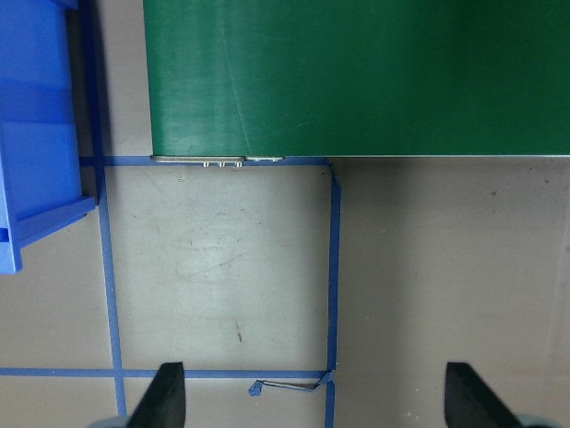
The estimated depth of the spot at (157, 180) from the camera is 43.6 cm.
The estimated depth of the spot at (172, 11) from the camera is 33.8 cm.
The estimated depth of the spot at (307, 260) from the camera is 45.2 cm.
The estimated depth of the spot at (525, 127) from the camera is 35.4 cm.
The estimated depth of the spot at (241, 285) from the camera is 45.8 cm.
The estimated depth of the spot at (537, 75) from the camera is 34.4 cm.
